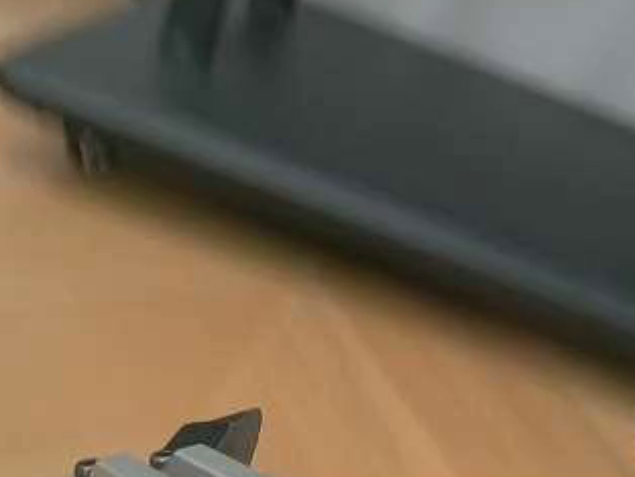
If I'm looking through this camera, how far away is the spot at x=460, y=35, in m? About 0.916 m.
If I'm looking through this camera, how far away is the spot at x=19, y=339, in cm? Somewhere near 43.8 cm.
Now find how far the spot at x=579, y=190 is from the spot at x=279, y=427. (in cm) Approximately 30.5 cm.
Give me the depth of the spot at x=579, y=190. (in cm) 59.5 cm from the camera.
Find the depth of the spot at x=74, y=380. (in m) About 0.425 m from the camera.
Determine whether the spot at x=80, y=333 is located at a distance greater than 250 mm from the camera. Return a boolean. true
